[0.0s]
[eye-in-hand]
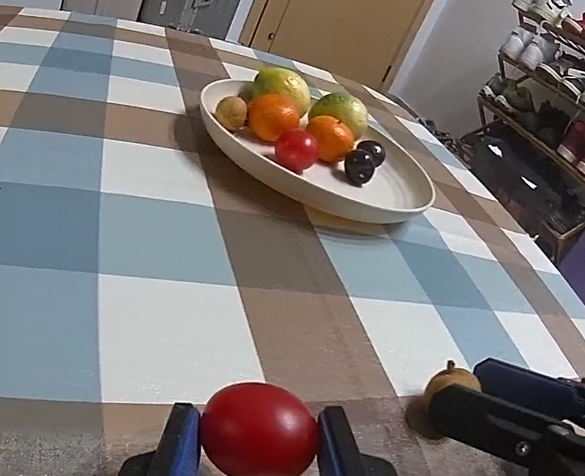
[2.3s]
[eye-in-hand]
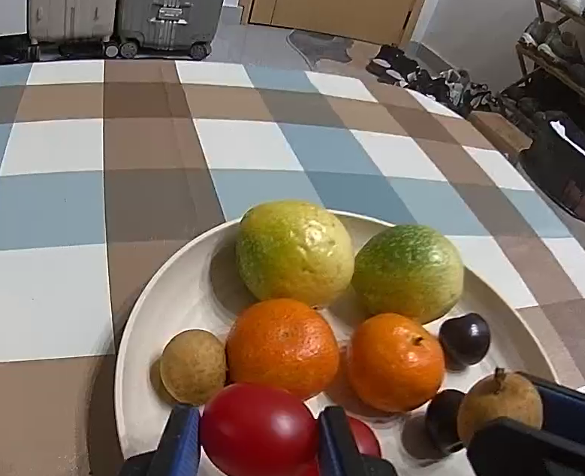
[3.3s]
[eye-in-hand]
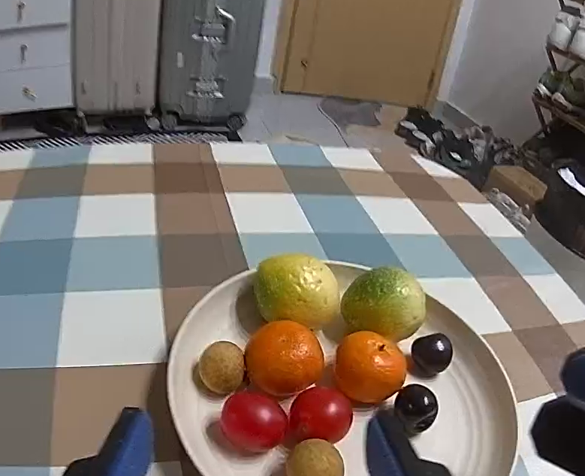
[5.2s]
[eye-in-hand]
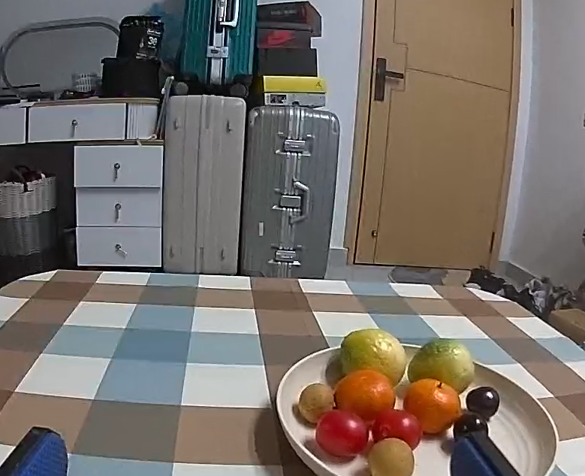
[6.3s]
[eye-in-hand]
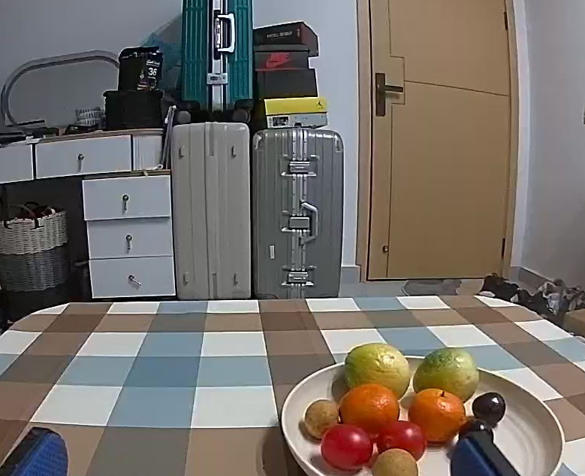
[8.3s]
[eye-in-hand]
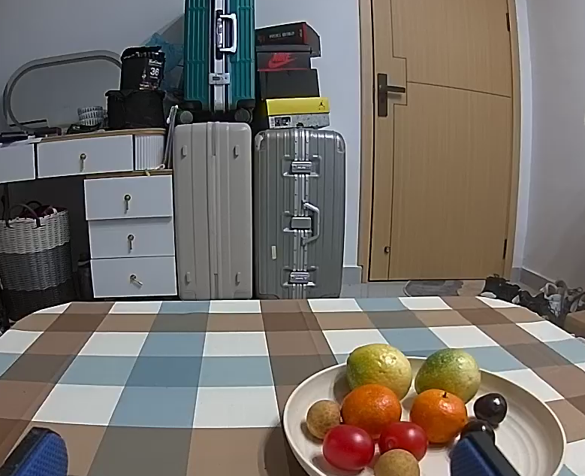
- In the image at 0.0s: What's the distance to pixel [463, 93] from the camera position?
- Somewhere near 2270mm.
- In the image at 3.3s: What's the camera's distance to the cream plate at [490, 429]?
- Depth: 238mm.
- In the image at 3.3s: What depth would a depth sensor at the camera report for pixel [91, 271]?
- Somewhere near 305mm.
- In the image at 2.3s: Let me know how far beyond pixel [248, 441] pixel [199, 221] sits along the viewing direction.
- Estimated 140mm.
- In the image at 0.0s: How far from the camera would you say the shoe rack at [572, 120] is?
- The shoe rack at [572, 120] sits about 1442mm away.
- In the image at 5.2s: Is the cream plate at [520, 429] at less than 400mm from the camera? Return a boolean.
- True
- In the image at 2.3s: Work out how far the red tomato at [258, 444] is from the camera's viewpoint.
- I'd estimate 108mm.
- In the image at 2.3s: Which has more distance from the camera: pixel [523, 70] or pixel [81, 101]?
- That's pixel [523, 70].
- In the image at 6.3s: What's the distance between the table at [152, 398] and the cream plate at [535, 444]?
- The distance is about 304mm.
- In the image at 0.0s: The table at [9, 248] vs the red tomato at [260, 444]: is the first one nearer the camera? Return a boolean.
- False
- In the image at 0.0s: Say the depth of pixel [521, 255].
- About 436mm from the camera.
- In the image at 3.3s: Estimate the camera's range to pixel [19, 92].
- Around 1412mm.
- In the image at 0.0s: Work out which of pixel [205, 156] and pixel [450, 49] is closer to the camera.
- The closer one is pixel [205, 156].
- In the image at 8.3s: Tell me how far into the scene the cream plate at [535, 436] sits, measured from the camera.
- 281mm.
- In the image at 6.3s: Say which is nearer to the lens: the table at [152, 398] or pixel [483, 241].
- Closer: the table at [152, 398]
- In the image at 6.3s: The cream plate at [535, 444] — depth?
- I'd estimate 273mm.
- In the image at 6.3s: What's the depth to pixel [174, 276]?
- I'd estimate 1807mm.
